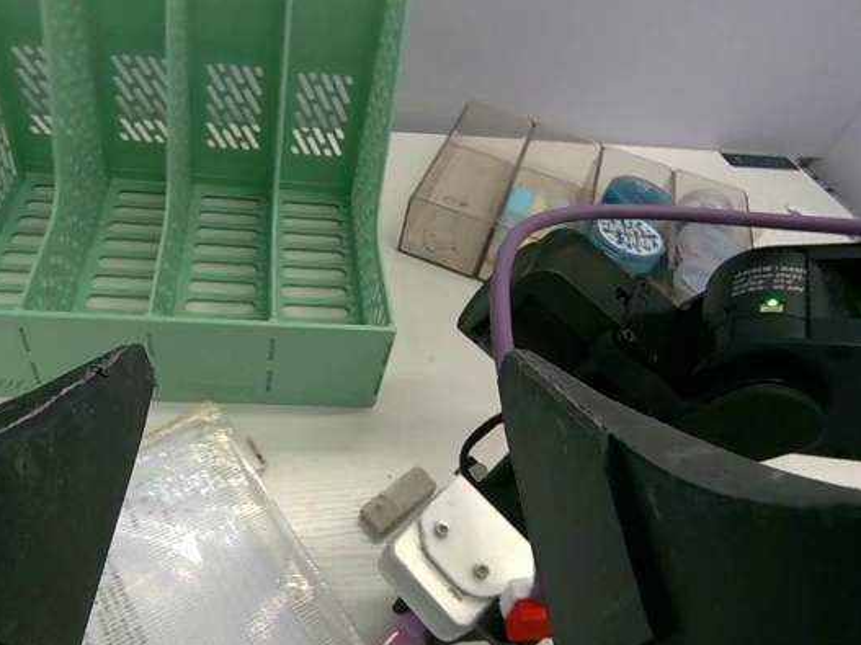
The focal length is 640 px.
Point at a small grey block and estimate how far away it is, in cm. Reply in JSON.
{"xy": [396, 502], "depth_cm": 42.8}
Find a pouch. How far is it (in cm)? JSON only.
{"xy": [196, 578], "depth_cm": 38.3}
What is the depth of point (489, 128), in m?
0.760
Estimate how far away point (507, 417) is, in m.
0.145
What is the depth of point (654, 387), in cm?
26.1
